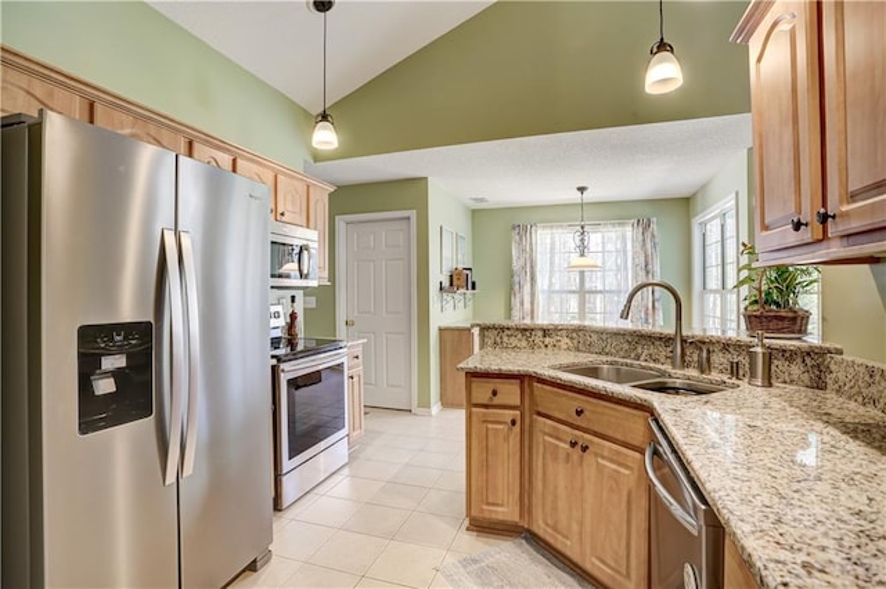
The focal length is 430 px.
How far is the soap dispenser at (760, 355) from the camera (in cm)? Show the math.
Edges: (759, 330), (760, 386)
True size ≈ 22.3 cm
Apparent size = √((760 - 759)² + (386 - 330)²) = 56 px
Distance = focal length × true size / apparent size = 430 × 22.3 / 56 = 171.2 cm
